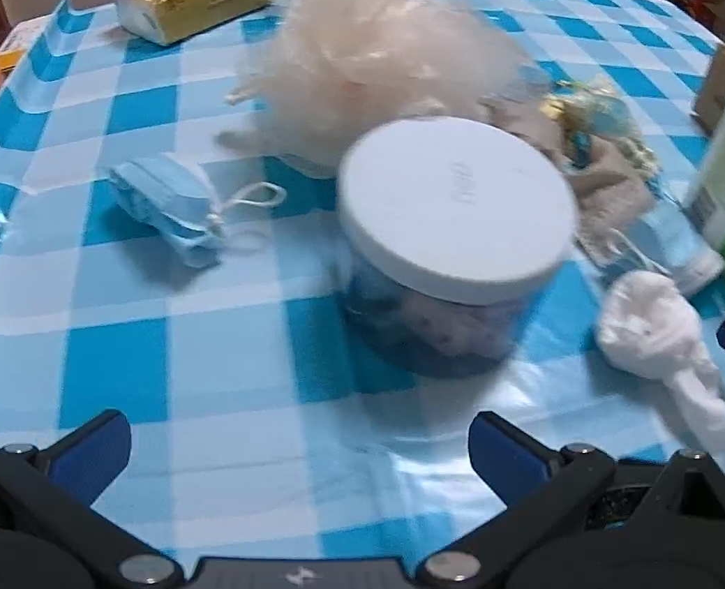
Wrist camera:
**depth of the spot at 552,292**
26.9 centimeters.

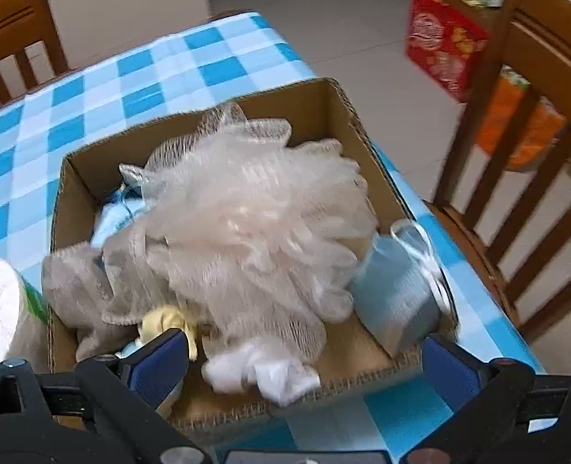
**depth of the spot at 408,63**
180.8 centimeters.

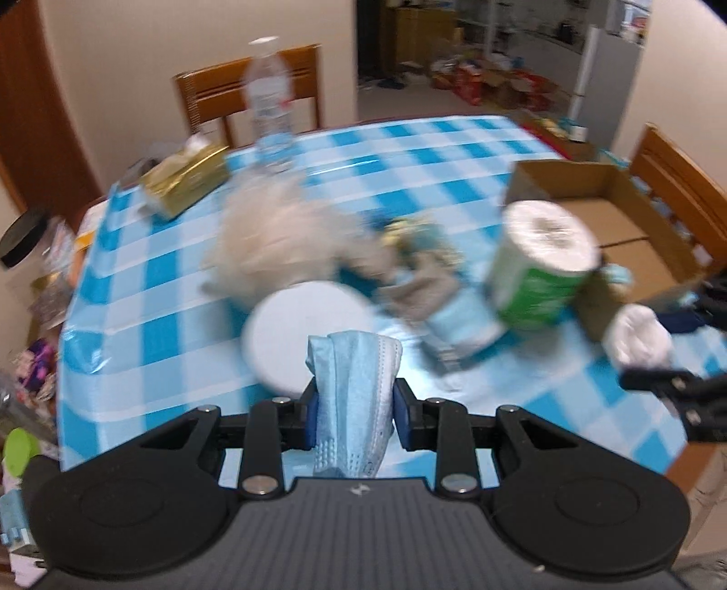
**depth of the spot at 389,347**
14.5 centimeters.

